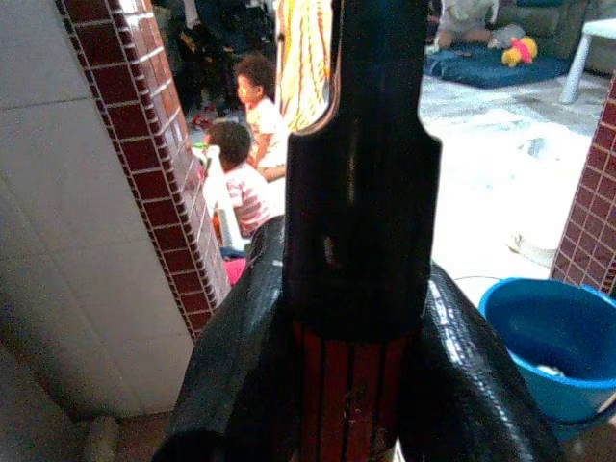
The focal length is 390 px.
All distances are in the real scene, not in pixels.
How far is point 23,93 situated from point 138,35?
166mm

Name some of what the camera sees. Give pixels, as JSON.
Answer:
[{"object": "red-ribbed dustpan handle", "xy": [359, 250]}]

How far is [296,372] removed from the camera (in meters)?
0.063

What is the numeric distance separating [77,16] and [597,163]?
3.303 ft

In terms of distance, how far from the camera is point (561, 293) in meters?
0.839

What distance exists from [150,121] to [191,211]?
0.171 m

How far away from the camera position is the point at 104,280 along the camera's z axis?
708mm

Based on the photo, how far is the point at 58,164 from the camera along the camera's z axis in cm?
57.1

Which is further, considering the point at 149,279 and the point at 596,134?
the point at 596,134

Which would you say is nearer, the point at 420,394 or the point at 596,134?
the point at 420,394

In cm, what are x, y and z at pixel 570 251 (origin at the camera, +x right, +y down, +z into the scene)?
(66.1, 5.2, 100.1)

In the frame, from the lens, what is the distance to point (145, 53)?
1.813 feet

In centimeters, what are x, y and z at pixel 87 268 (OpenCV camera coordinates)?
(-39.3, 6.4, 68.7)

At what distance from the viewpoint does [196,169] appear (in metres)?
0.767

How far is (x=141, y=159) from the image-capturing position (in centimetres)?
57.9

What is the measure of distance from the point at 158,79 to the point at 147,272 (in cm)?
33.1

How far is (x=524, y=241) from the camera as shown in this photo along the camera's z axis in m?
1.247

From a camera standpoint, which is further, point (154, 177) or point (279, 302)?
point (154, 177)
